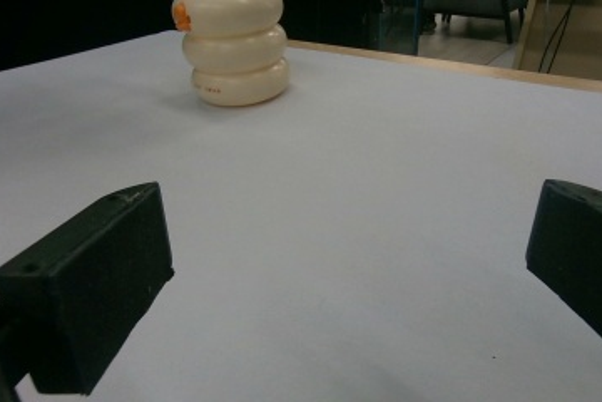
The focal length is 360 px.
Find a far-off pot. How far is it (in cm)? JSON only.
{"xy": [234, 51], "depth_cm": 32.8}
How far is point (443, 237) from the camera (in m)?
0.20
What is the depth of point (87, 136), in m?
0.33
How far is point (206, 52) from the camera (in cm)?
32.8
